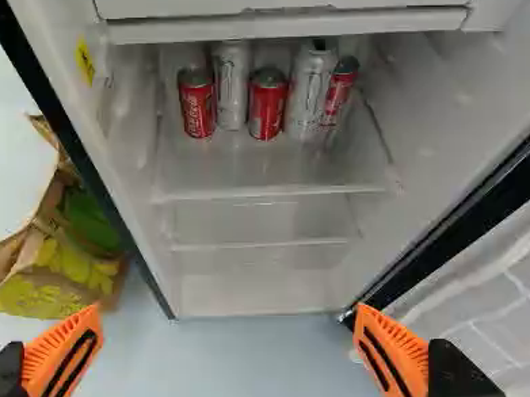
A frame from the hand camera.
Question: Would tapping the fridge at <469, 207> from the left move it closer to the middle of the image?
[1] no [2] yes
Answer: [1] no

Question: Which vertical line of a 3x3 composition grid lies farther from the fridge at <469, 207>: left or right?
[1] right [2] left
Answer: [2] left

